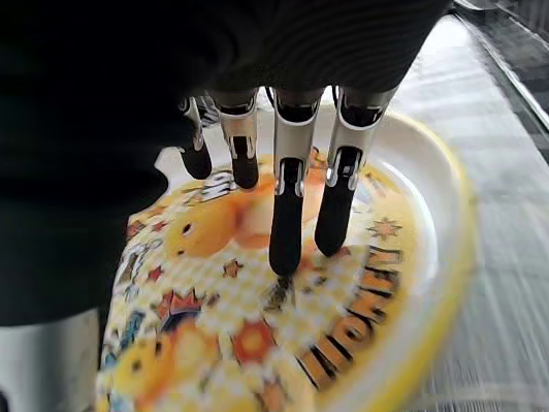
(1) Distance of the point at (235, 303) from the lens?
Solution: 12.5cm
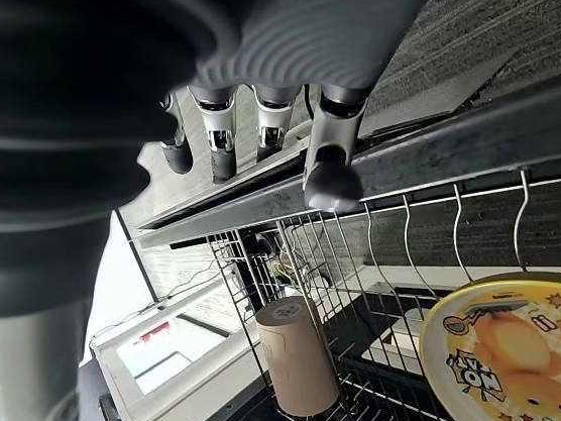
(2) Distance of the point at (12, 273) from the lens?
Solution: 4.3cm
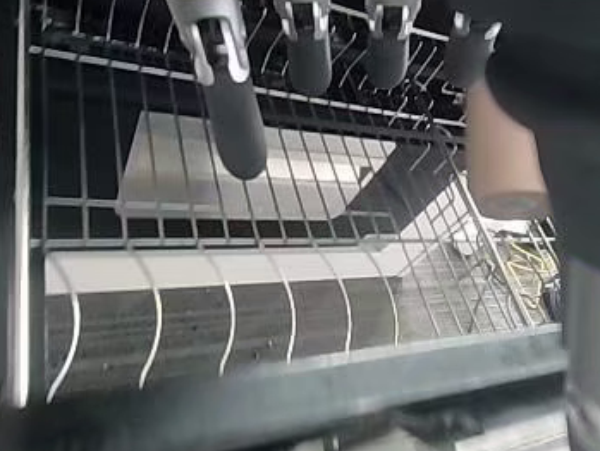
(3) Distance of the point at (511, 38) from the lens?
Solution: 6.0cm
